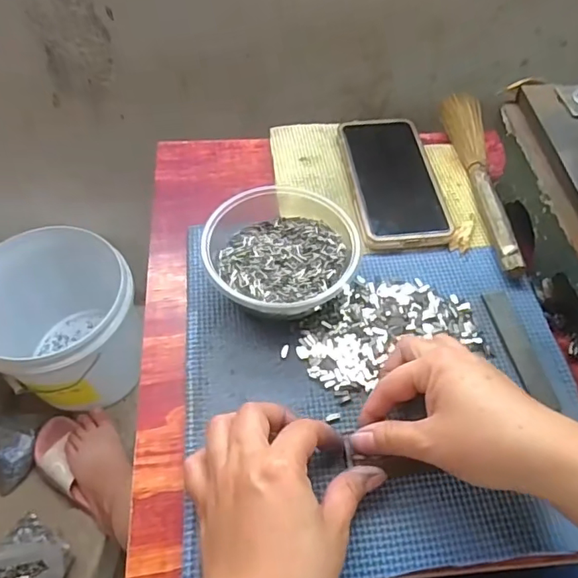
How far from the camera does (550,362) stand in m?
0.384

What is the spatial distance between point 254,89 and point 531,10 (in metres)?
0.334

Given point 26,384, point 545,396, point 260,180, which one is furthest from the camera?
point 26,384

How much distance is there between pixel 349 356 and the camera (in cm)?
37.4

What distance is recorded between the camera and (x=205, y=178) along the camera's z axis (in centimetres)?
50.1

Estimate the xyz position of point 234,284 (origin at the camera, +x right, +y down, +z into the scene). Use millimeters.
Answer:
(-40, -3, 387)

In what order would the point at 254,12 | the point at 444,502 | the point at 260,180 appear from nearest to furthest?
the point at 444,502 → the point at 260,180 → the point at 254,12

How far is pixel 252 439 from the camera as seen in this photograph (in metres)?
0.297

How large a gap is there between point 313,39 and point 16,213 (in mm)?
620

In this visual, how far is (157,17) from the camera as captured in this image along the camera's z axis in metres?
0.626

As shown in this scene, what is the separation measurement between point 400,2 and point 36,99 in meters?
0.500

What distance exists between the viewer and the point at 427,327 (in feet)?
1.268

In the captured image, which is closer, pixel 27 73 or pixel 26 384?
pixel 27 73

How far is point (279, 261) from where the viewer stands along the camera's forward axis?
400mm

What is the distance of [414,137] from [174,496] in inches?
15.14

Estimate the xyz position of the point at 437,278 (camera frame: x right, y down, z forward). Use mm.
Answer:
(120, -9, 424)

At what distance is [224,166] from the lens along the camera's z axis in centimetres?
51.2

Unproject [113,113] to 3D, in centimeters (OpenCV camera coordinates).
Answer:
(-24.7, -24.6, 73.6)

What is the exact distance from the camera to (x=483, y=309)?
0.406 meters

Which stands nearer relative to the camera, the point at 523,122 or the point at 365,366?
the point at 365,366

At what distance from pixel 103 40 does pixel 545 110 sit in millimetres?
518

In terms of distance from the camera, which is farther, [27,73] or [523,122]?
[27,73]

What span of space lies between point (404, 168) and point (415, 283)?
0.423 ft
